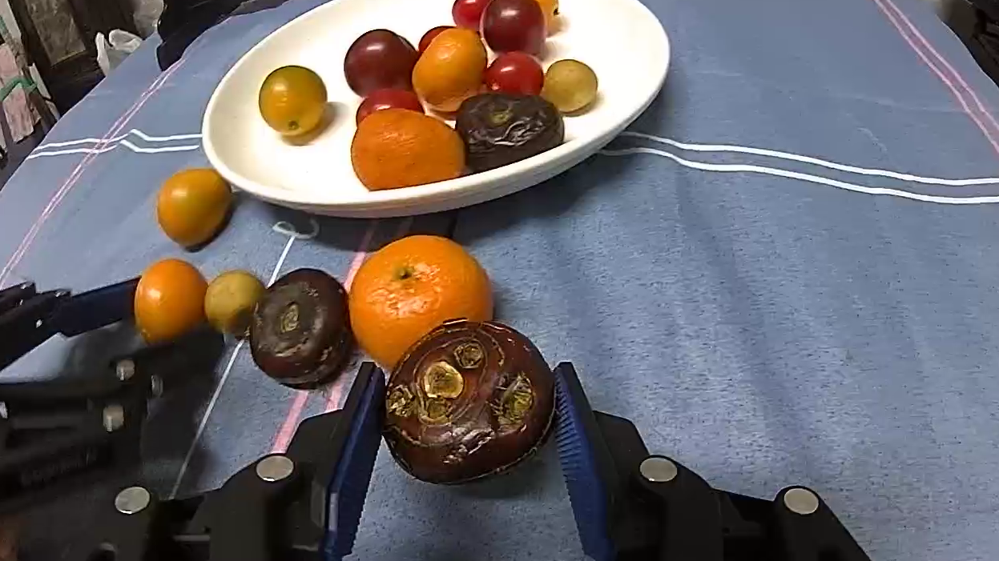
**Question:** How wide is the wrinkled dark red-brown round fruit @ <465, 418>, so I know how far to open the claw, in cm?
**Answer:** 4 centimetres

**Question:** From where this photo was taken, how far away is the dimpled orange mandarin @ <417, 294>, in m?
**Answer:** 0.14 metres

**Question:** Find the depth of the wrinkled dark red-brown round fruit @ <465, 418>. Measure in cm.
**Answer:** 10 centimetres

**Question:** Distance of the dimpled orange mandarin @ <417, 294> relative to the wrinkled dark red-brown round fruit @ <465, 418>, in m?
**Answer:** 0.05 metres

